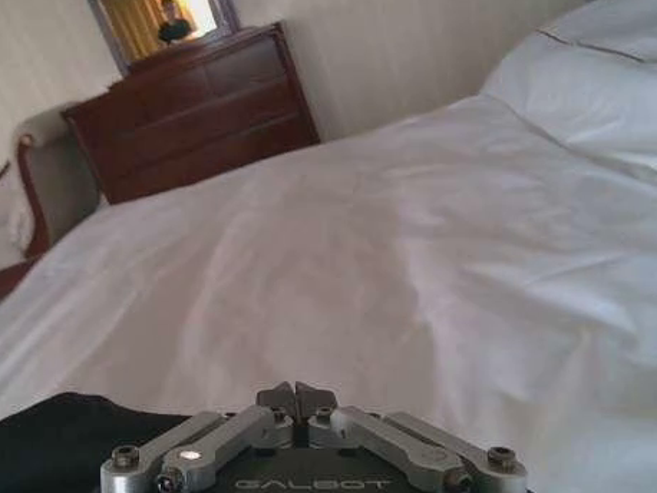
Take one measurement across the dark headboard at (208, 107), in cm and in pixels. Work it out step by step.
Actual span ≈ 111.1 cm
Edges: (83, 148), (298, 79)
Span in pixels = √((298 - 83)² + (148 - 79)²) = 226 px
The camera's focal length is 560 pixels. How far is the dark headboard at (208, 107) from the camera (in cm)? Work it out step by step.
Depth = focal length × actual span / span in pixels = 560 × 111.1 / 226 = 275.3 cm
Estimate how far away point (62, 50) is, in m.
3.05
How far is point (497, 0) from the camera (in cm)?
278.1
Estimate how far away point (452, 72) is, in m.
2.94
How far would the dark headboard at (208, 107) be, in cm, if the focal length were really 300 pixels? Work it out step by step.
Depth = focal length × actual span / span in pixels = 300 × 111.1 / 226 = 147.5 cm
